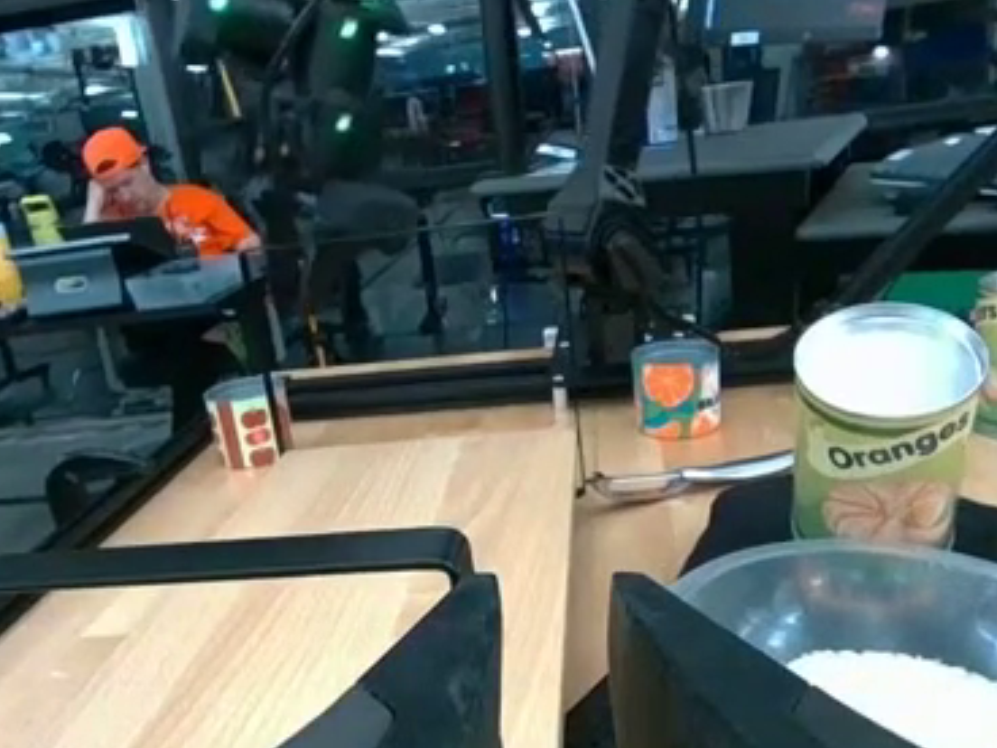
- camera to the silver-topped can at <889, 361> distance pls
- I'd estimate 33.3 centimeters.
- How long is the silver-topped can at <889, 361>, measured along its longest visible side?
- It's about 9.5 centimeters long.
